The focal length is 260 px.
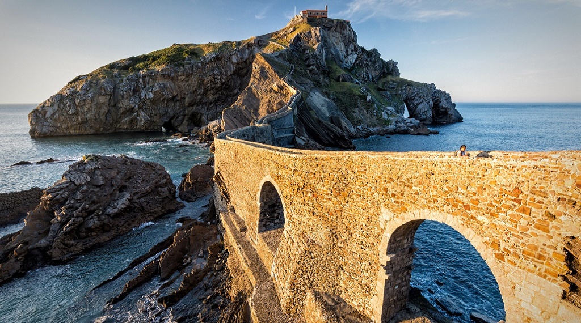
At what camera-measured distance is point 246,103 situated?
5159 centimetres

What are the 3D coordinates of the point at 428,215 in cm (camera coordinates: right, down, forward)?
(372, 144, 712)

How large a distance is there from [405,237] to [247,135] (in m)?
22.2

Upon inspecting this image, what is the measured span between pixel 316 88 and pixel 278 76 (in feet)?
34.1

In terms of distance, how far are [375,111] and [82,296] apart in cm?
6716

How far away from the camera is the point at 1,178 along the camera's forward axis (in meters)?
36.7

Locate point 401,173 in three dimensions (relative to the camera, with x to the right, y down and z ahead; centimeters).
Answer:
(325, 34, 775)

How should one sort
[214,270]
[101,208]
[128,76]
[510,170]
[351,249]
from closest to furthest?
[510,170], [351,249], [214,270], [101,208], [128,76]

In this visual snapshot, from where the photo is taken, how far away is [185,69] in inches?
3036

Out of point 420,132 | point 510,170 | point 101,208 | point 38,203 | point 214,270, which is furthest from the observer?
point 420,132

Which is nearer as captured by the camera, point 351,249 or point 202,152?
point 351,249

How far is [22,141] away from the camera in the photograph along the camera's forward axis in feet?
219

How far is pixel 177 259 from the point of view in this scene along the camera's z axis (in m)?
18.0

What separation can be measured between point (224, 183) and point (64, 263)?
41.7 ft

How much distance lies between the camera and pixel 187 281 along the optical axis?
15.5 m

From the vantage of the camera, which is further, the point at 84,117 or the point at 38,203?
the point at 84,117

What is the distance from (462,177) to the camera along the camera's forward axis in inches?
255

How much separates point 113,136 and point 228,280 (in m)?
75.7

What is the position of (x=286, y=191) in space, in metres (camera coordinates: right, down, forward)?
(-0.20, 1.42, 12.35)

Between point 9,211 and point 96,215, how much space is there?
1257 centimetres

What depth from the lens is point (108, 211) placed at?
74.7 ft

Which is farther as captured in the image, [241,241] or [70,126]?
[70,126]

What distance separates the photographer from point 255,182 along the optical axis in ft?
51.7
